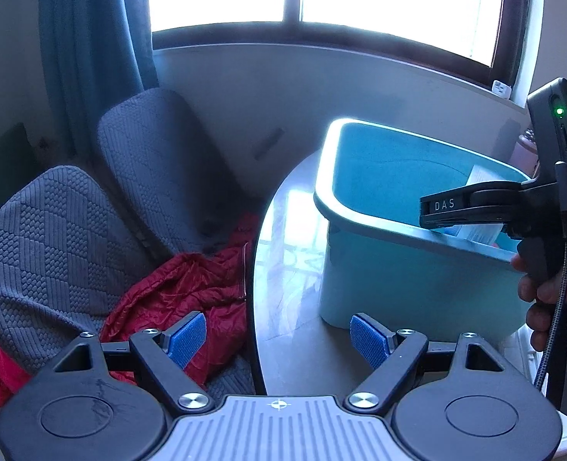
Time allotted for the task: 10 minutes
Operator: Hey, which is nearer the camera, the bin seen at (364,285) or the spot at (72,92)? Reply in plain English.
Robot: The bin seen at (364,285) is nearer.
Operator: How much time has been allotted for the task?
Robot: 10 minutes
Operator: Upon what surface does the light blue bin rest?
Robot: On a white table
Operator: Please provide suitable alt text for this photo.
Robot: A light blue bin stands on a white table beside grey quilted seating with red quilted fabric on it, while a hand-held device reaches over the bin.
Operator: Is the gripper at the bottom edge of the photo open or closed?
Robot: The gripper is open.
